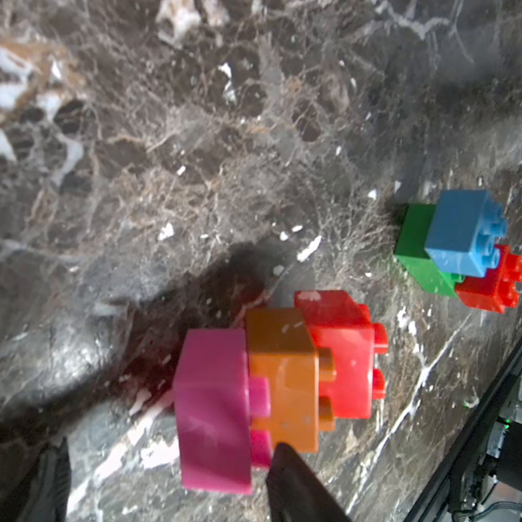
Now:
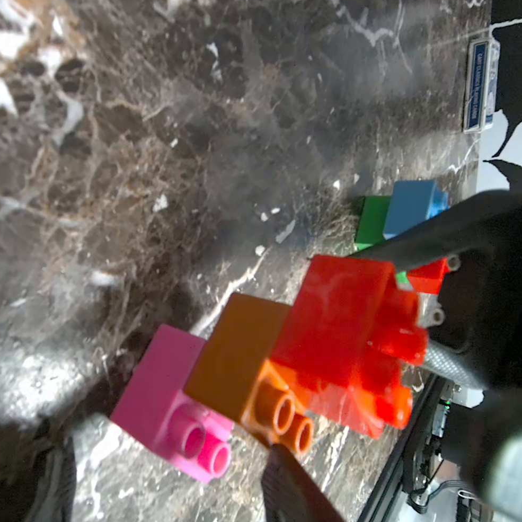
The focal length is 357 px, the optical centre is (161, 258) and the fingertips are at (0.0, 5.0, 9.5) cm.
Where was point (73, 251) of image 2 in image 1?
[74, 285]
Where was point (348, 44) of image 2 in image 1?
[390, 42]
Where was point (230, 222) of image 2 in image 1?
[244, 244]
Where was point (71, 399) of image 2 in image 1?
[73, 423]
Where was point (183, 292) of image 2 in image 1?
[190, 317]
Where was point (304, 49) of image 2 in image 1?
[335, 54]
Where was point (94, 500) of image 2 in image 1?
[97, 516]
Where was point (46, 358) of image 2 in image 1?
[48, 386]
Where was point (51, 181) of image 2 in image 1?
[51, 221]
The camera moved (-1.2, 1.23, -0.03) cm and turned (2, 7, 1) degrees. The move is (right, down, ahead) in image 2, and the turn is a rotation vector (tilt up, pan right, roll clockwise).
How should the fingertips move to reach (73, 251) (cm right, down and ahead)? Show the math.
Match in image 1: (74, 285)
Lens distortion: small
Corrected for the turn = (74, 285) rotated by (-2, -7, -1) degrees = (26, 301)
Shift in y = 301 - 251 = 50 px
Pixels from centre = 301 - 258 = 43 px
Depth = (focal length · move down - pixels from centre · move ahead) / shift = (357 · 1.23 - 43 · (-0.03)) / 50 = (439.11 - (-1.29)) / 50 = 440.4 / 50 = 8.8 cm
Right of the camera = (x - centre x) · depth / focal length = (73 - 161) · 8.8 / 357 = -2.2 cm
Down from the camera = (y - centre y) · depth / focal length = (251 - 258) · 8.8 / 357 = -0.2 cm
Offset = (right, down, depth) - fingertips = (-2.2, -0.2, 8.8) - (0.0, 5.0, 9.5) = (-2.2, -5.2, -0.7) cm
Would the fingertips close on that exact spot? no
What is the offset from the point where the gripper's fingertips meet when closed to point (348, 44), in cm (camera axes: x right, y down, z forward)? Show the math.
Match in image 1: (390, 42)
Lens distortion: small, but non-square pixels can throw off triangulation
Depth ≈ 19.3 cm
Right of the camera ≈ 10.1 cm
Down from the camera ≈ -10.8 cm
Offset = (right, down, depth) - fingertips = (10.1, -10.8, 19.3) - (0.0, 5.0, 9.5) = (10.1, -15.8, 9.8) cm
Would the fingertips close on that exact spot? no
